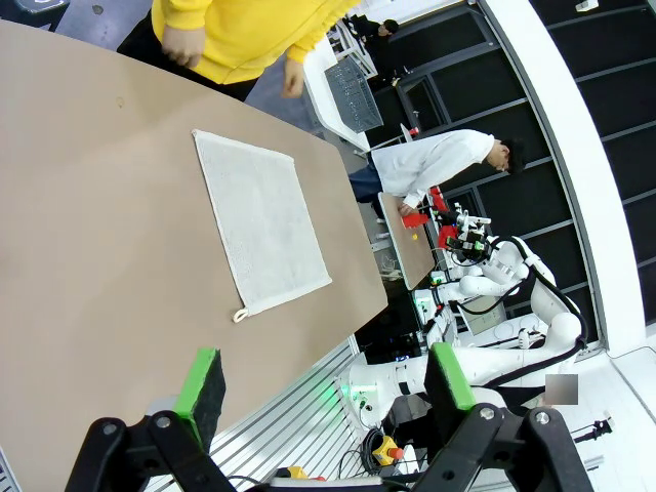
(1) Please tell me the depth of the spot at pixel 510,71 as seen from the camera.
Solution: The camera is separated from the spot at pixel 510,71 by 3.5m.
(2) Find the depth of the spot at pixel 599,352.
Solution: The camera depth at the spot at pixel 599,352 is 3.5m.
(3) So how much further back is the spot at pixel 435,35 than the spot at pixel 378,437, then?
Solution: Along the viewing axis, the spot at pixel 435,35 lies beyond the spot at pixel 378,437 by 2.6m.
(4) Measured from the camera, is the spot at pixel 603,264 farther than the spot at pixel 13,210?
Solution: yes
